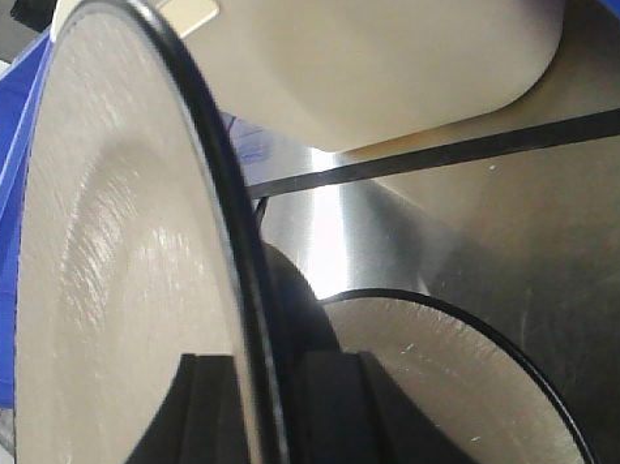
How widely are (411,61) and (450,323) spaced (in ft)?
0.51

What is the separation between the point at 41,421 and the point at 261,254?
18.7 centimetres

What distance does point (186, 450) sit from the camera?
0.09 metres

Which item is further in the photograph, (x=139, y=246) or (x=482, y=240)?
(x=482, y=240)

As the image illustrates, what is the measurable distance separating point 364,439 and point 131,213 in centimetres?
13.6

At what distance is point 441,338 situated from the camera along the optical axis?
33.4cm

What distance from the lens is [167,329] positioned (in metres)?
0.19

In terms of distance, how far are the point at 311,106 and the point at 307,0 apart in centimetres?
11.1

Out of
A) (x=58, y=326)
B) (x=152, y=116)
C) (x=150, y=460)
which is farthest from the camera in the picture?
(x=58, y=326)

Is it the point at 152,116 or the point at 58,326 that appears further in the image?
the point at 58,326

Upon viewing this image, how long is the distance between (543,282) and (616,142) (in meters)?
0.08

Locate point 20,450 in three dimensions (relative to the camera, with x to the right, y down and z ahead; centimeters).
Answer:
(-11.0, 8.4, 24.4)

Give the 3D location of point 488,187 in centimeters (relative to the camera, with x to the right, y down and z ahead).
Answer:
(10.6, -2.7, 39.4)

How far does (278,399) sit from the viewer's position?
87 mm

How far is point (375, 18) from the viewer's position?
34.5cm

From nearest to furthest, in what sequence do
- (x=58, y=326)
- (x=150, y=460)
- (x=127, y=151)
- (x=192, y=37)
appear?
(x=150, y=460) → (x=127, y=151) → (x=58, y=326) → (x=192, y=37)

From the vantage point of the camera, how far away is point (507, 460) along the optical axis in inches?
11.82

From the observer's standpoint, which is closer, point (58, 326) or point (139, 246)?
point (139, 246)

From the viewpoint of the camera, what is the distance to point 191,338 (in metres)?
0.18

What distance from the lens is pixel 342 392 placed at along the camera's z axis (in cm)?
10.0

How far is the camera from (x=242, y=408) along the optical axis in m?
0.09

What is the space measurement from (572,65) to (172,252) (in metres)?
0.29

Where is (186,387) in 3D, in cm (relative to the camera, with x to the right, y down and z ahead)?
(-1.9, 2.5, 10.1)
